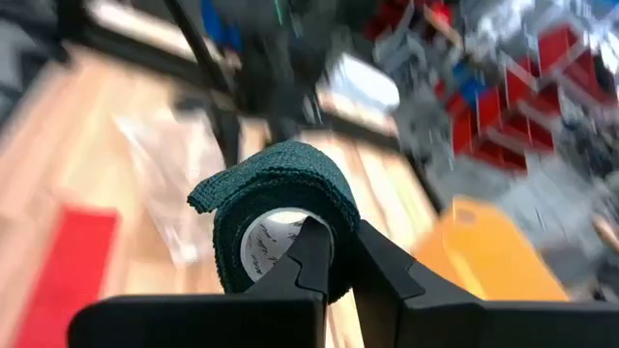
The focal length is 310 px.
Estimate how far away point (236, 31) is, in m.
0.301
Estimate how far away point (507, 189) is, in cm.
348.5
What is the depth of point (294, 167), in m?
0.098
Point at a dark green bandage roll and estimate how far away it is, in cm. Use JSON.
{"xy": [288, 177], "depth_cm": 9.7}
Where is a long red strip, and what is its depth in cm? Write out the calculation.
Position in the image: (68, 286)
Edges: (42, 272), (98, 292)
Apparent size = sqrt((98 - 42)**2 + (292 - 272)**2) = 59 px
Physical size ~ 4.9 cm
Depth = focal length * physical size / apparent size = 310 * 4.9 / 59 = 25.7 cm
